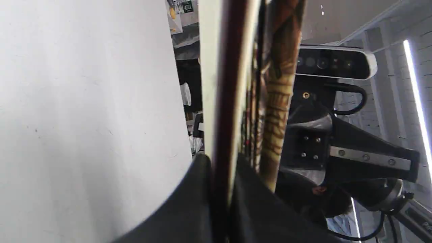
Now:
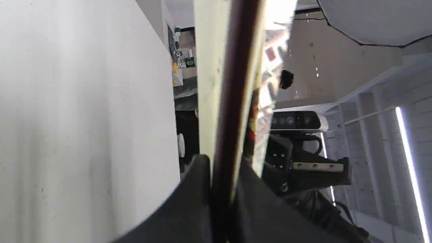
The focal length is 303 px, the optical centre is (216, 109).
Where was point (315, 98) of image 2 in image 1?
[320, 38]
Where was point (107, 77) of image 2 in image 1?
[93, 14]
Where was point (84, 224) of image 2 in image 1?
[88, 166]
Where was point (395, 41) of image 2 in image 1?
out of view
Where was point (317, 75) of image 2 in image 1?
[322, 13]
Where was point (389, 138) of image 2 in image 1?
[396, 74]
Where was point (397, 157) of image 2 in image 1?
[403, 92]
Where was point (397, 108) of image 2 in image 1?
[405, 41]
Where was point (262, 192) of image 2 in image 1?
on the gripper
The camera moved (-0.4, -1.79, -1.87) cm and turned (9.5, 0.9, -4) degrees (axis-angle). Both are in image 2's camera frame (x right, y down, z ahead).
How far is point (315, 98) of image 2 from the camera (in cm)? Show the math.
Match in image 1: (320, 38)
Lens distortion: small
With the camera's turn undone = (320, 38) rotated by (-9.5, -0.9, 4) degrees = (315, 97)
Disparity in y = 97 - 98 = -1 px, too small to triangulate
Depth ≈ 548.7 cm
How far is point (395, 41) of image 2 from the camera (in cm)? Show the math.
Match in image 1: out of view, so can't triangulate
Depth ≈ 238.0 cm
